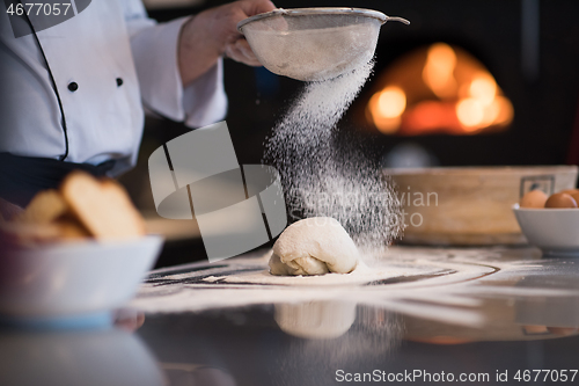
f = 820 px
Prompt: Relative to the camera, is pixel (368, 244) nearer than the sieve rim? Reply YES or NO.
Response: NO

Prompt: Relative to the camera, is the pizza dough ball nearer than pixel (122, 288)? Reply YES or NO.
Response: NO

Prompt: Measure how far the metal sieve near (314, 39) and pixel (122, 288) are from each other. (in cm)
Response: 47.6 centimeters

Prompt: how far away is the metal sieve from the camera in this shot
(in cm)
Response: 111.0 centimeters

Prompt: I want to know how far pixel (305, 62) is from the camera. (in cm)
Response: 113.2 centimeters

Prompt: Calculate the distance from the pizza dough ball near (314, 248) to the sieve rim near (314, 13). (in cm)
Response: 31.8 centimeters

